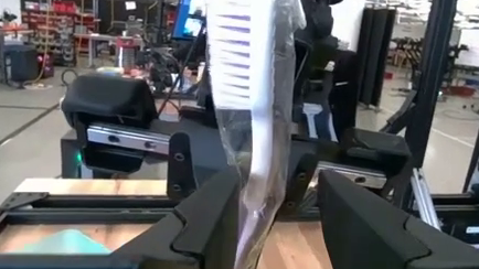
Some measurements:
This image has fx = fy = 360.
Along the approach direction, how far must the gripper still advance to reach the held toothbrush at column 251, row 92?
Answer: ~24 mm.
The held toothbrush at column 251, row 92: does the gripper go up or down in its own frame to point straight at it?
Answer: Up.
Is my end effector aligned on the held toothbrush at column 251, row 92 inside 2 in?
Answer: Yep.
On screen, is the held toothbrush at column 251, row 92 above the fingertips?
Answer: Yep.
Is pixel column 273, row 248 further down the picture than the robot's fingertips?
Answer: Yep.
